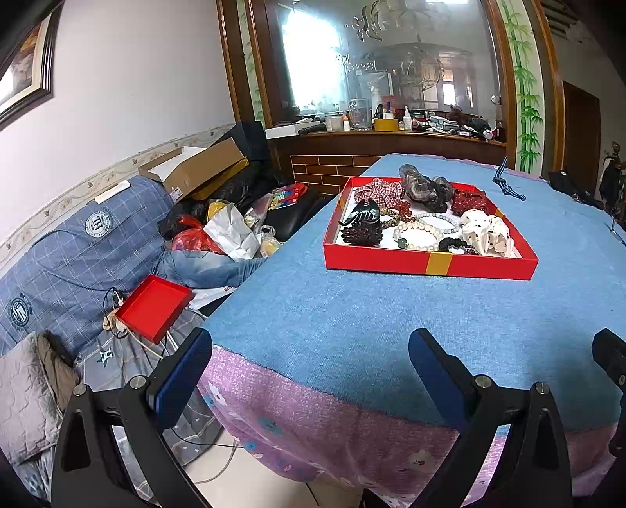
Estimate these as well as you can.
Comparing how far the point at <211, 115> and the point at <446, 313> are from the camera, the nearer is the point at <446, 313>.
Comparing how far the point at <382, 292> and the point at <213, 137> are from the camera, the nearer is the point at <382, 292>.
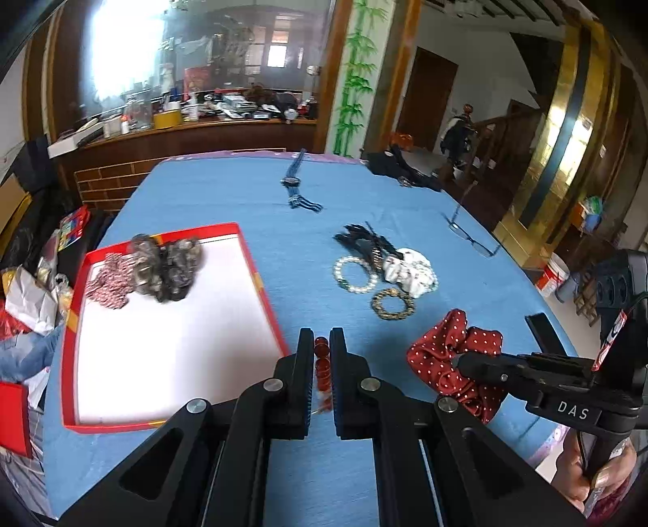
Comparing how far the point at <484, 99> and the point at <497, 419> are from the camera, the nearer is the point at <497, 419>.
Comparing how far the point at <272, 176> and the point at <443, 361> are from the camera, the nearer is the point at <443, 361>.
